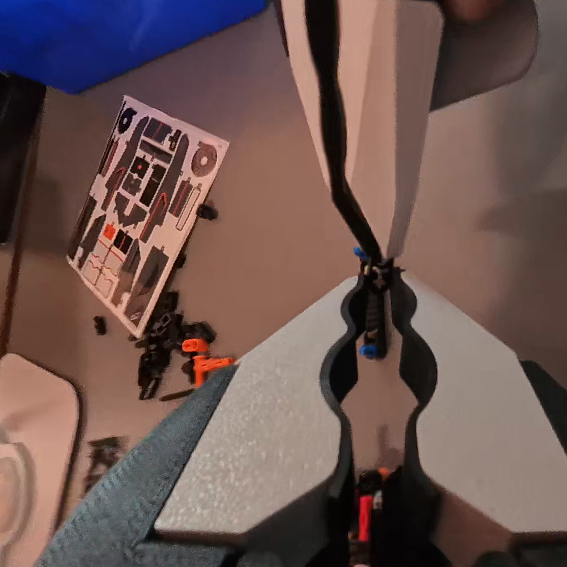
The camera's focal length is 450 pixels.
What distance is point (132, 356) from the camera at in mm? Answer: 359 millimetres
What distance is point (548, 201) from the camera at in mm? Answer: 169 millimetres
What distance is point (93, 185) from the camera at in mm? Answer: 444 millimetres
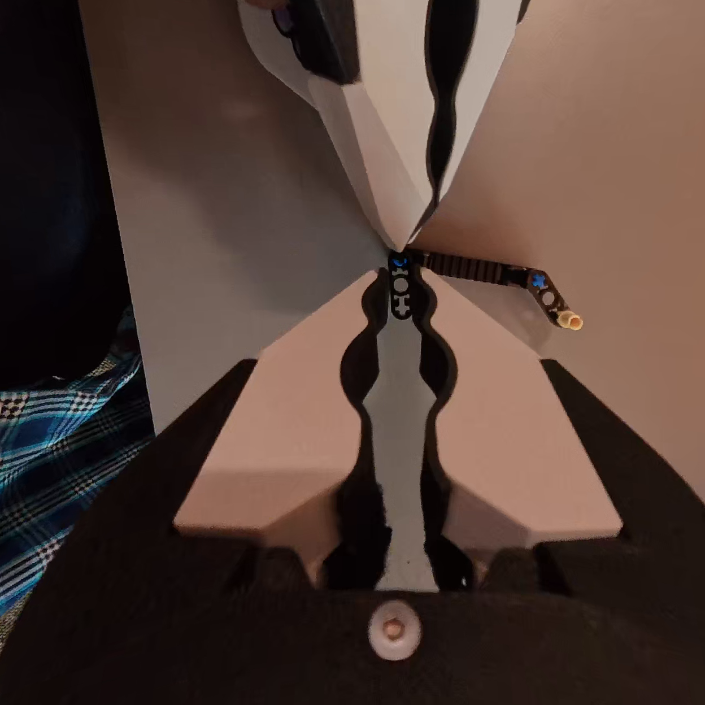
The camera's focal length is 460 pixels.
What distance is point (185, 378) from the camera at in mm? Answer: 184 millimetres
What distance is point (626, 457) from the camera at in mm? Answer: 71 millimetres
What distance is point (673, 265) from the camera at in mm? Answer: 159 millimetres
